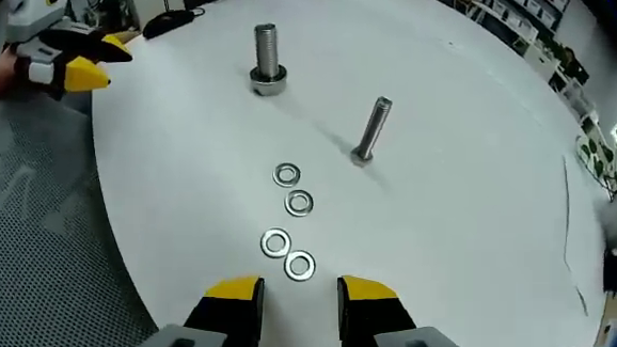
Teleop here, how wide is the washer at pixel 294,255 so I can set the jaws? In centimetres, please.
From the image, the width of the washer at pixel 294,255 is estimated at 1.9 cm.

